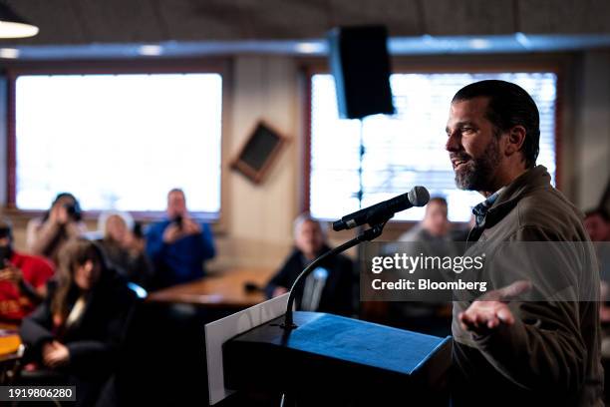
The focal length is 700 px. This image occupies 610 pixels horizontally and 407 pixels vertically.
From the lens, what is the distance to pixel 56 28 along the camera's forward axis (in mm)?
2131

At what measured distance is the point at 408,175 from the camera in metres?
5.25

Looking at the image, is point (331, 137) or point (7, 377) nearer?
point (7, 377)

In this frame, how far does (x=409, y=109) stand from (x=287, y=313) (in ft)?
13.6

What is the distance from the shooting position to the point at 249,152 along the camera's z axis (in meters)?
5.48

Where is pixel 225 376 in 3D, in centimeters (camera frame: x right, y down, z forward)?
(-13, 29, 118)

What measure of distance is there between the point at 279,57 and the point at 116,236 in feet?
6.25

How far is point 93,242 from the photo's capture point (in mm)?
3193

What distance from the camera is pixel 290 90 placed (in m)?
5.46

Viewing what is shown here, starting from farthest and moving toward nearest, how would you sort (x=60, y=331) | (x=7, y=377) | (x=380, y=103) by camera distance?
(x=380, y=103)
(x=60, y=331)
(x=7, y=377)

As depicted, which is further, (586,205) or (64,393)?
(586,205)

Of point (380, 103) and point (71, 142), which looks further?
point (71, 142)

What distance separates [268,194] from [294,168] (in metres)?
0.29

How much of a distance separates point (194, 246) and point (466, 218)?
1941 millimetres

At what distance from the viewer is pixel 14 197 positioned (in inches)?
225

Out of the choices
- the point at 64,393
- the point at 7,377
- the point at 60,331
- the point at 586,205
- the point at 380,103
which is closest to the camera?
the point at 64,393

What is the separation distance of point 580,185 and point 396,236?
1.38 meters

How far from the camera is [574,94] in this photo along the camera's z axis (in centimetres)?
518

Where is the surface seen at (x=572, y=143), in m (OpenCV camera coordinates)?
(1.97, -0.44, 5.19)

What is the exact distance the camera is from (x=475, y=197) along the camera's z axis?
440 centimetres

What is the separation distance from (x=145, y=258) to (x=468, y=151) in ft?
11.6

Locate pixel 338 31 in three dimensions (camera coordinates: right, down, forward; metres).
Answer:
(0.19, -0.98, 4.03)

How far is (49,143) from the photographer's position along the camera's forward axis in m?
5.70
